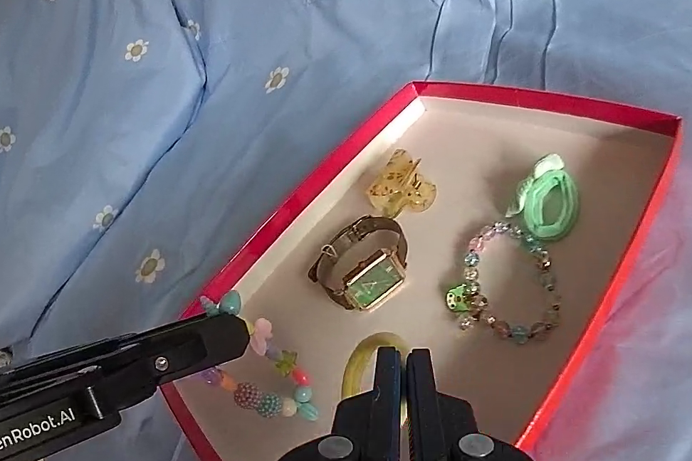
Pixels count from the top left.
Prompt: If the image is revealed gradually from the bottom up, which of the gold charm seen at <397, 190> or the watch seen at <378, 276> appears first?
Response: the watch

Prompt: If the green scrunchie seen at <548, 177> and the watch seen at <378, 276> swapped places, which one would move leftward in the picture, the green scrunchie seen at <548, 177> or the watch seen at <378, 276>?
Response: the green scrunchie

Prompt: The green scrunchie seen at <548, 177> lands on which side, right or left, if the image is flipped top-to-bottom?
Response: right

